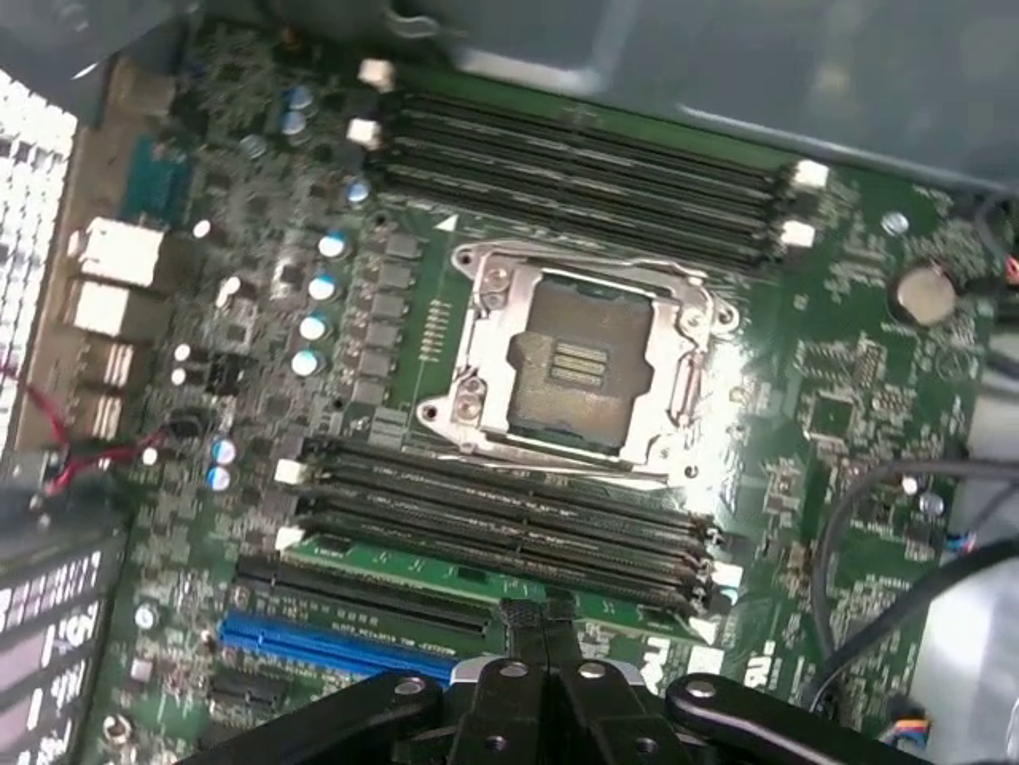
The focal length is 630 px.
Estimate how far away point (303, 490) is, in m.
0.209
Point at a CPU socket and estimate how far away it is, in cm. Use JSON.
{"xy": [581, 357], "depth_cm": 21.9}
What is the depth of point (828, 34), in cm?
16.1
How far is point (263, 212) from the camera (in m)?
0.221
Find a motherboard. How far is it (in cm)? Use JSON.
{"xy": [497, 341], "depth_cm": 21.4}
